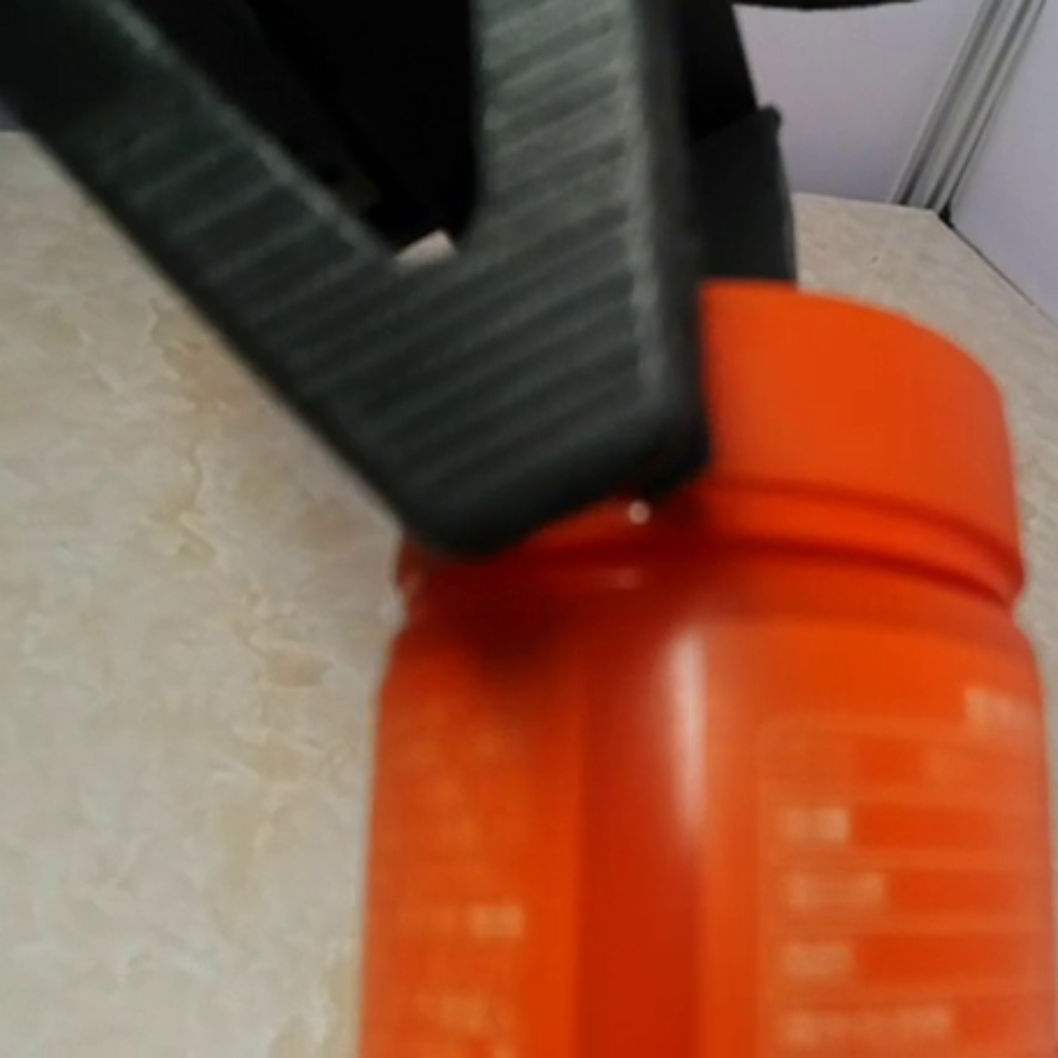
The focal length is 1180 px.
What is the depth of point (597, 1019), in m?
0.061
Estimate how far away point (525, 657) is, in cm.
7.1
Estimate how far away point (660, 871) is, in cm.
6.3
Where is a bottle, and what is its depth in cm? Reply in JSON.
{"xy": [713, 801], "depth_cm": 6.5}
